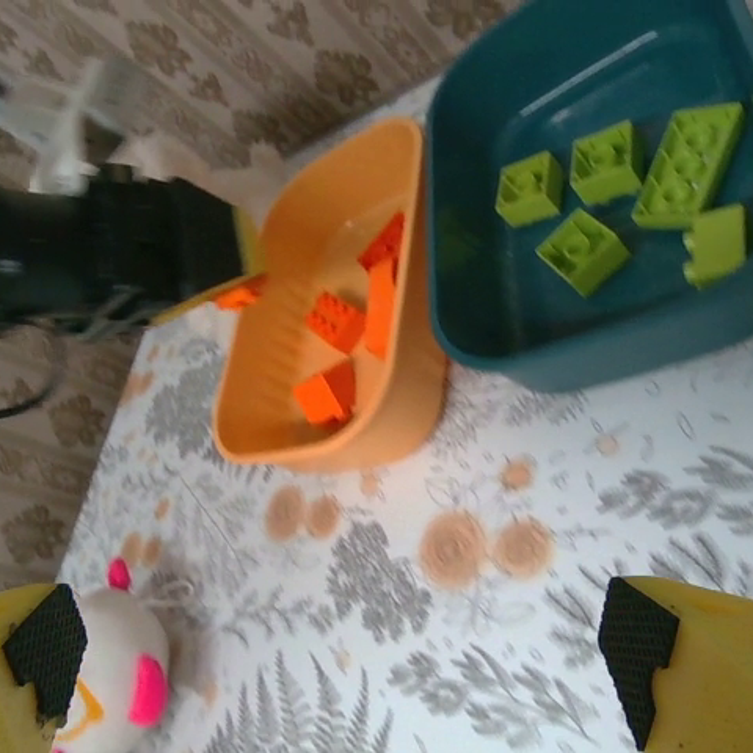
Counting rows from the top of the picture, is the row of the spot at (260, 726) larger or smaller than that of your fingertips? Larger.
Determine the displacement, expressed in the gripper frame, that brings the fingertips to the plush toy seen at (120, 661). Left by 143 mm / down by 270 mm / forward by 217 mm.
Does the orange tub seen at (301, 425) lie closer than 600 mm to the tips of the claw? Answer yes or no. Yes.
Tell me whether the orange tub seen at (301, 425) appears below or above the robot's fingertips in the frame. Above.
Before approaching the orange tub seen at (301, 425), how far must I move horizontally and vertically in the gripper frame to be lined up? Left by 23 mm / down by 153 mm.
